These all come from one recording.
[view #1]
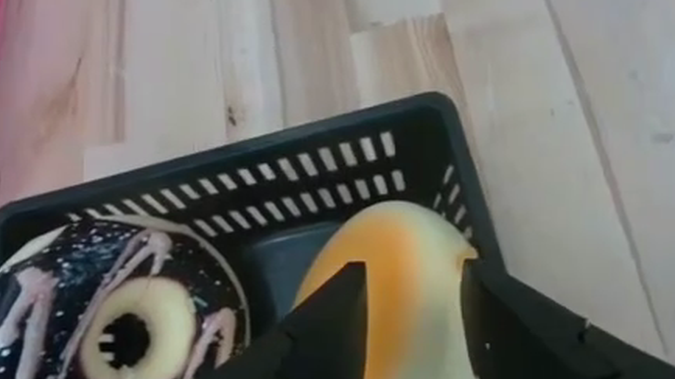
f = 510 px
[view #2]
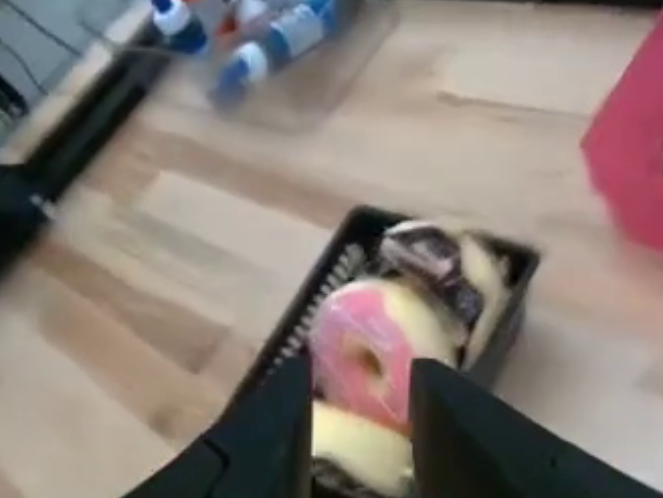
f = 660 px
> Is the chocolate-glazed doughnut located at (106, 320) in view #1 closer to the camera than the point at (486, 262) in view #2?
Yep.
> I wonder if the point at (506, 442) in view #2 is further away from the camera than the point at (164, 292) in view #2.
Nope.
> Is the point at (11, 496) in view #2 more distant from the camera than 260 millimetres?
Yep.
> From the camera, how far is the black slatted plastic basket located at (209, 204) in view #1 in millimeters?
178 millimetres.
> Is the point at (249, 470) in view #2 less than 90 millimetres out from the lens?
Yep.
